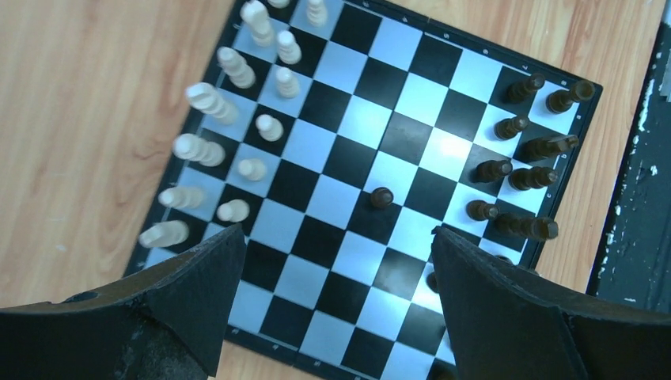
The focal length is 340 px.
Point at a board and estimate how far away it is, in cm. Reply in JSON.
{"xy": [397, 108], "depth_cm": 25.4}
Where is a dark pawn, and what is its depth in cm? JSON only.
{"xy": [562, 98], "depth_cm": 24.0}
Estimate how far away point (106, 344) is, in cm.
6.1
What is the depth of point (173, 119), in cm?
26.9
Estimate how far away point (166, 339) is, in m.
0.081
